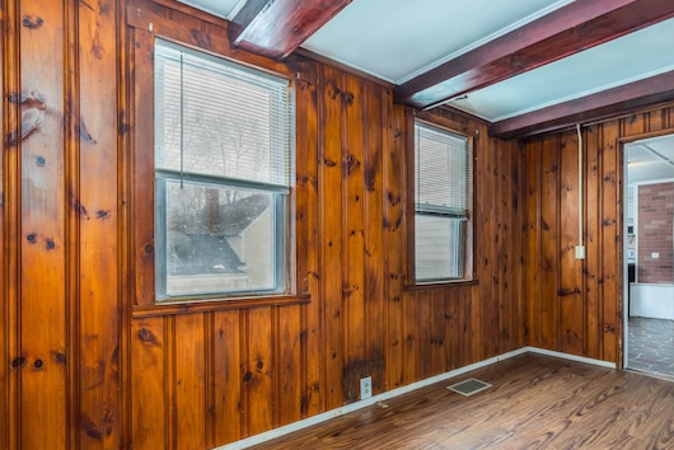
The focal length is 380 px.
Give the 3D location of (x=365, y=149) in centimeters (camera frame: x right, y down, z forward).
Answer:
(23, -59, 295)

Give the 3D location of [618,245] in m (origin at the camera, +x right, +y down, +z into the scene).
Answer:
(2.81, 0.21, 3.61)

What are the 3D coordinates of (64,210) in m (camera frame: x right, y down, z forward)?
(-1.29, -0.07, 1.89)

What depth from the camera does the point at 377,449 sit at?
2.26 m

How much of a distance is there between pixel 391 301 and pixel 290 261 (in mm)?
979

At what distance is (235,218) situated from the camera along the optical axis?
2.40m

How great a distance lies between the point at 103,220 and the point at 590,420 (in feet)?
10.9

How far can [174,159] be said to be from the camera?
218 cm

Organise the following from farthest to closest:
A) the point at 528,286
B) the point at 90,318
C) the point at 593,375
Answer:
the point at 528,286
the point at 593,375
the point at 90,318

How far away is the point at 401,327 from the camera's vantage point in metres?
3.13

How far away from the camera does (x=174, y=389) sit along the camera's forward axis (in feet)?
6.93

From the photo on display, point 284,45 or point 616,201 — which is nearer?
point 284,45

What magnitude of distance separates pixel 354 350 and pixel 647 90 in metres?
3.05

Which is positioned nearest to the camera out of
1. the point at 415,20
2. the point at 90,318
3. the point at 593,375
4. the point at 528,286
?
the point at 90,318

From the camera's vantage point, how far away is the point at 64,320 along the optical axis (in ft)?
6.13

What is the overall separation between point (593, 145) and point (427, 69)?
2.23 meters

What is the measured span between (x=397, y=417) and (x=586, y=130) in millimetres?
3451

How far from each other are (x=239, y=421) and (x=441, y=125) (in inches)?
114

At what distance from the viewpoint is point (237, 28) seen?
7.42 ft

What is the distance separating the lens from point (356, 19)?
2.28m

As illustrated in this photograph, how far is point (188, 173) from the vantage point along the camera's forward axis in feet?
7.25

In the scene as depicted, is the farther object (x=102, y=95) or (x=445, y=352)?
(x=445, y=352)

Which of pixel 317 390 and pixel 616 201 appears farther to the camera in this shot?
pixel 616 201
